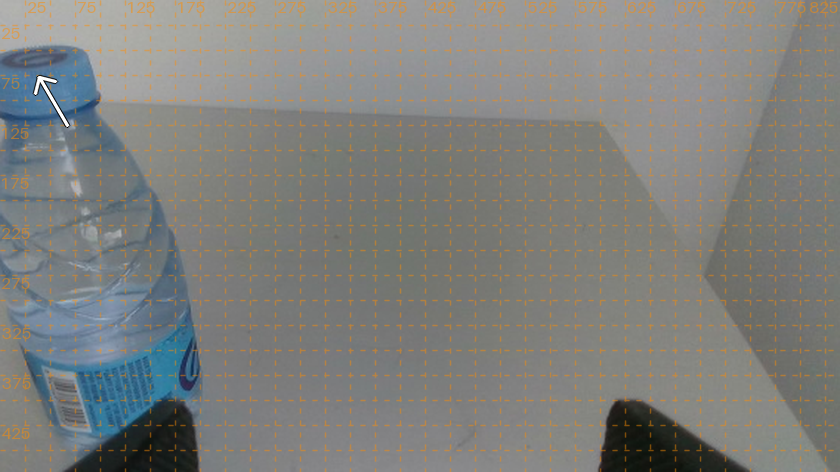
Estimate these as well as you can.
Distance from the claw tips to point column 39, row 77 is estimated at 6.3 inches.
